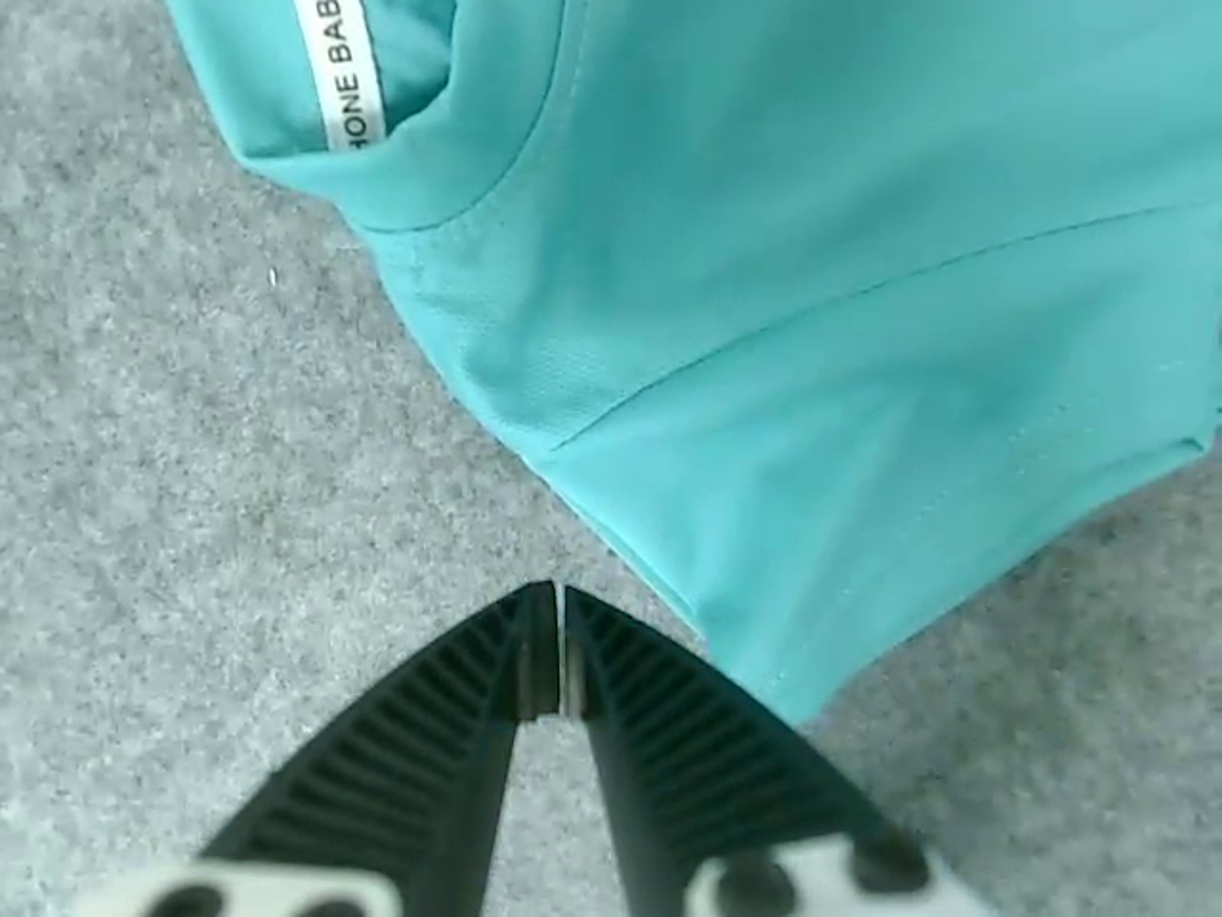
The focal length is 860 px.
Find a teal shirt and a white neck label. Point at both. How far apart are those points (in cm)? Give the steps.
Teal shirt: pixel (833, 291), depth ≈ 14.9 cm
White neck label: pixel (325, 46), depth ≈ 14.3 cm
Gap across the image ≈ 9.4 cm
Depth gap = 14.9 - 14.3 = 0.6 cm
Total distance = √(gap across the image² + depth gap²) = √(9.4² + 0.6²) = 9.4 cm
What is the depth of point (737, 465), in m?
0.155
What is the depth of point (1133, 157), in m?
0.143
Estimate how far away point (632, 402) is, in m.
0.152
